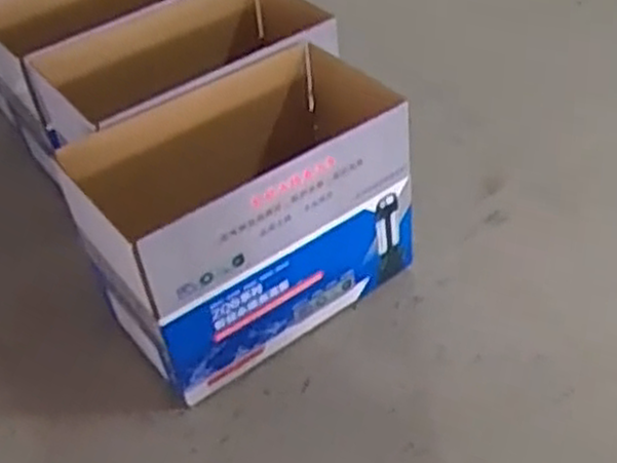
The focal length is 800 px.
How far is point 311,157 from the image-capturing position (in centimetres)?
95.1

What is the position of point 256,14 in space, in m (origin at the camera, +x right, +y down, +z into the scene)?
(-0.085, -0.353, 1.307)

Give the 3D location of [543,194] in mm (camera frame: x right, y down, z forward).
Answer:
(361, -57, 1224)

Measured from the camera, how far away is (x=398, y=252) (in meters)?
1.140

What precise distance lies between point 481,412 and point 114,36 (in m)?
0.685

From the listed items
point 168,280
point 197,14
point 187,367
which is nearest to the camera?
point 168,280

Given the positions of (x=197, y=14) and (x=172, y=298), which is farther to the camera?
(x=197, y=14)

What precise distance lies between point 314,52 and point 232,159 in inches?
7.54

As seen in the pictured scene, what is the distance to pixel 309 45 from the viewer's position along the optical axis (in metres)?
1.122

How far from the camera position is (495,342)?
104.4cm

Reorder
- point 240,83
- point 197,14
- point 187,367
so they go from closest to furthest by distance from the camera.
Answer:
point 187,367 < point 240,83 < point 197,14

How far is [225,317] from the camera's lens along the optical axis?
980 millimetres

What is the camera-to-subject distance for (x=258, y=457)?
97.4cm

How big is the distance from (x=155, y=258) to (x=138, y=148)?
18.8 centimetres

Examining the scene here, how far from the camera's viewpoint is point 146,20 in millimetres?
1127

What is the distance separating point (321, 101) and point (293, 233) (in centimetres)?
27.2

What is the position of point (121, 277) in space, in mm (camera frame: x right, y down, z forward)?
(-221, 55, 948)

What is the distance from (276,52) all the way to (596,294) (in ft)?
1.811

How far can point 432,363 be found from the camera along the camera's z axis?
1025 mm

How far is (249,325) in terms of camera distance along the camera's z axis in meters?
1.021

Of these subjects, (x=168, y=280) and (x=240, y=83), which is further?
(x=240, y=83)

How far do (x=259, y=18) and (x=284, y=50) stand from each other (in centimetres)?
22.5

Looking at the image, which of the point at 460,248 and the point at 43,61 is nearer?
the point at 43,61
